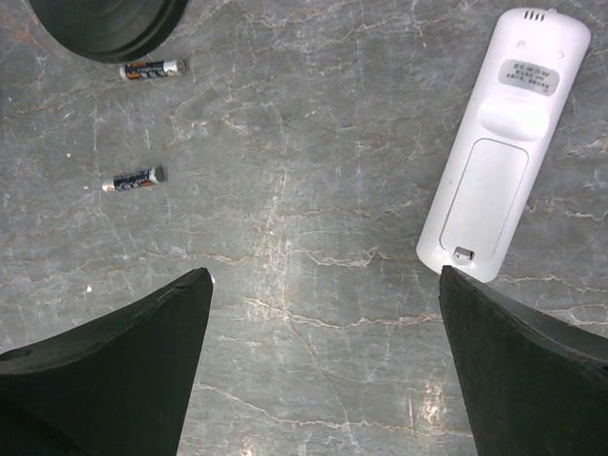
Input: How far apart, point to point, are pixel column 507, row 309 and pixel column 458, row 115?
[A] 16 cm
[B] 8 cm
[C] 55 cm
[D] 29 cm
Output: [A] 16 cm
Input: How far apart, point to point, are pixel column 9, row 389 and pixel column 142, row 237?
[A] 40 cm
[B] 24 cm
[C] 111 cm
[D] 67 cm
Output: [B] 24 cm
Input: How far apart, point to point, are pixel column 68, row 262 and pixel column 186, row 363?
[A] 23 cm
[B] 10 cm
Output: [A] 23 cm
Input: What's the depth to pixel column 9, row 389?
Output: 6 cm
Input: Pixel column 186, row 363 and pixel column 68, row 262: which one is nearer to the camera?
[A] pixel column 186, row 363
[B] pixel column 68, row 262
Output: [A] pixel column 186, row 363
